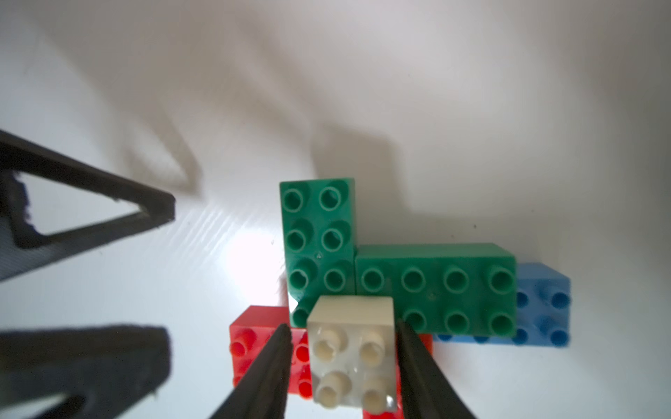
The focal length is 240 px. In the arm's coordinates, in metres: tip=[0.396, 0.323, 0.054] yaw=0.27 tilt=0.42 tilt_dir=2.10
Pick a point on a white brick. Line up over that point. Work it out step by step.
White brick: pixel (350, 348)
Where the gripper would land: (337, 341)
Offset right in the image ≈ 0.006 m
Offset up in the image ≈ 0.006 m (as if seen from straight overhead; perspective puts the point's pixel below the landing spot)
Image right, in the arm's axes = (cos(yaw), sin(yaw)) = (cos(0.27), sin(0.27)) = (0.964, 0.267)
Image up, in the arm's axes = (-sin(yaw), cos(yaw)) = (-0.267, 0.964)
Move = offset right * image right + offset up * image up = 0.006 * (0.964, 0.267) + 0.006 * (-0.267, 0.964) = (0.004, 0.007) m
Goal = tip + move = (0.396, 0.323) + (0.004, 0.007) = (0.400, 0.330) m
Distance to move = sqrt(0.004^2 + 0.007^2) = 0.008 m
Lined up to begin with (within 0.02 m)? 0.008 < 0.02, so yes
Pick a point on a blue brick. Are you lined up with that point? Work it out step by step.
Blue brick: pixel (541, 304)
Where the gripper would land: (337, 341)
Offset right in the image ≈ 0.091 m
Offset up in the image ≈ 0.009 m
Image right, in the arm's axes = (cos(yaw), sin(yaw)) = (cos(0.27), sin(0.27)) = (0.964, 0.267)
Image up, in the arm's axes = (-sin(yaw), cos(yaw)) = (-0.267, 0.964)
Move = offset right * image right + offset up * image up = 0.091 * (0.964, 0.267) + 0.009 * (-0.267, 0.964) = (0.085, 0.033) m
Goal = tip + move = (0.396, 0.323) + (0.085, 0.033) = (0.481, 0.356) m
Distance to move = sqrt(0.085^2 + 0.033^2) = 0.091 m
Lined up (within 0.02 m)? 0.091 >= 0.02, so no
